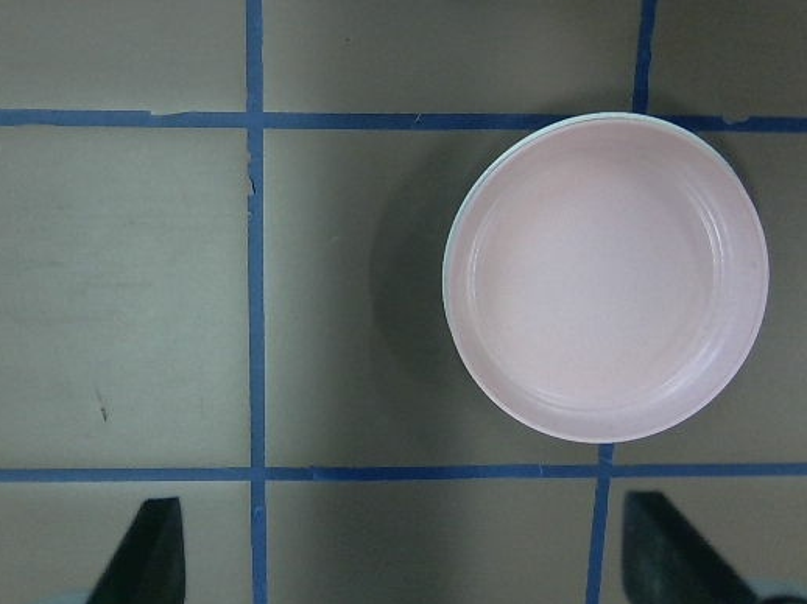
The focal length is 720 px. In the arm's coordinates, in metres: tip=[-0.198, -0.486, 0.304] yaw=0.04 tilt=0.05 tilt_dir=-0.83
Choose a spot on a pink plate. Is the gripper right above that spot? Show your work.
Pink plate: pixel (606, 268)
Spot straight below the gripper: (347, 265)
Error right in the image ~ 0.168 m
Error up in the image ~ -0.005 m
Image right, in the arm's axes = (cos(yaw), sin(yaw)) = (cos(0.04), sin(0.04)) = (0.999, 0.040)
Image up, in the arm's axes = (-sin(yaw), cos(yaw)) = (-0.040, 0.999)
Move = error right * image right + error up * image up = 0.168 * (0.999, 0.040) + (-0.005) * (-0.040, 0.999) = (0.168, 0.002) m
Goal = tip + move = (-0.198, -0.486) + (0.168, 0.002) = (-0.030, -0.484) m
Length of the move = sqrt(0.168**2 + 0.002**2) = 0.168 m
Lined up (within 0.02 m)? 0.168 >= 0.02, so no
